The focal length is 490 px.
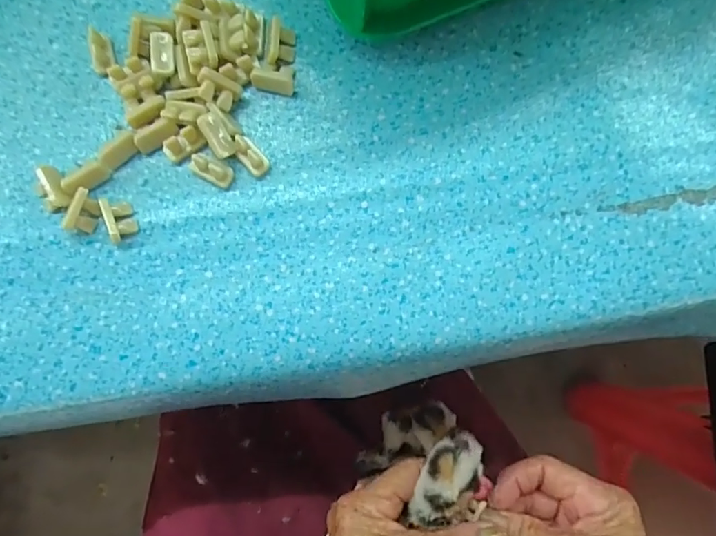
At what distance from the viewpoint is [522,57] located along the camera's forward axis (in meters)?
0.203

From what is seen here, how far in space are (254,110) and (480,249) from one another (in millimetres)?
109

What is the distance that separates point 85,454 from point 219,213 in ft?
2.930

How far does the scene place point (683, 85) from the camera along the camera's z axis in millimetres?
203

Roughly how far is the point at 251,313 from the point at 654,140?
0.177 meters

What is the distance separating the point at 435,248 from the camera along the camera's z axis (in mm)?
196

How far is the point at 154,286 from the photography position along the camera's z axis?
0.635 feet

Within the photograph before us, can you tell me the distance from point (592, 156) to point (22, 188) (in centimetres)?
23.2

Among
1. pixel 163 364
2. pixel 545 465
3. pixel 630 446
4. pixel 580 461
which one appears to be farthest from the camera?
pixel 580 461

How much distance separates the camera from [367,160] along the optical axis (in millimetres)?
200

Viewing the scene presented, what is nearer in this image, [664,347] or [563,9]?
[563,9]

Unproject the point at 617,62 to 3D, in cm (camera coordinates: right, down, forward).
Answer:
(10.8, -8.6, 20.3)

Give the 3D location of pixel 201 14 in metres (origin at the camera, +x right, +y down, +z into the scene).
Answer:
(-0.064, -0.103, 0.198)

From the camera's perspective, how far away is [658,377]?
0.904 meters

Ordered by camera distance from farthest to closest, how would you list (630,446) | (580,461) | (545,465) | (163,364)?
(580,461)
(630,446)
(545,465)
(163,364)

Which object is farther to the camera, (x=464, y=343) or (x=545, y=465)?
(x=545, y=465)

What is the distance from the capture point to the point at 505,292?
0.193 metres

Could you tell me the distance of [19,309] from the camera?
19.1cm

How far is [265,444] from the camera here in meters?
0.336

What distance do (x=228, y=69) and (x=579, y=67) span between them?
0.144 m

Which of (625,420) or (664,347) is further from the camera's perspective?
(664,347)

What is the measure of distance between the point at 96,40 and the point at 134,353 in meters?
0.127

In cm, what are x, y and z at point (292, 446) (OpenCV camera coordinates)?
(-4.5, 12.5, 34.0)
